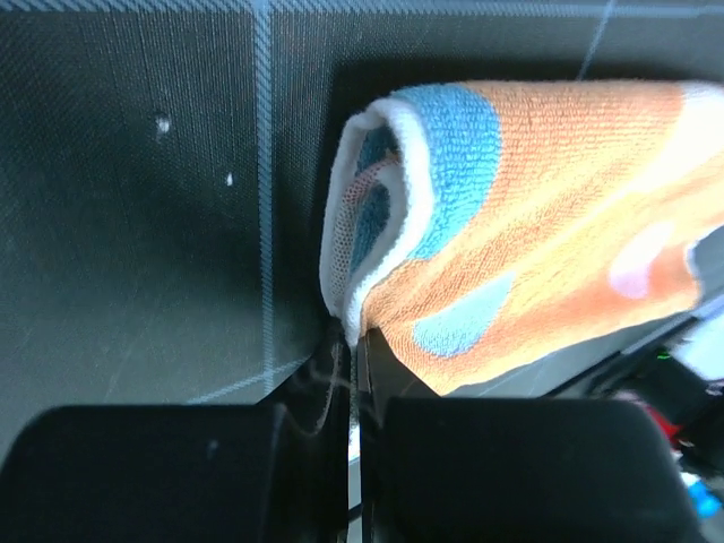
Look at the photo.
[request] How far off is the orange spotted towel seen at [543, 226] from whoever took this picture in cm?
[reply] About 14.8 centimeters.
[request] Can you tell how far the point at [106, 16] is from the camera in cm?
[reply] About 6.8 centimeters.
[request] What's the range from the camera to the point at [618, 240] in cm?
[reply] About 20.3 centimeters.
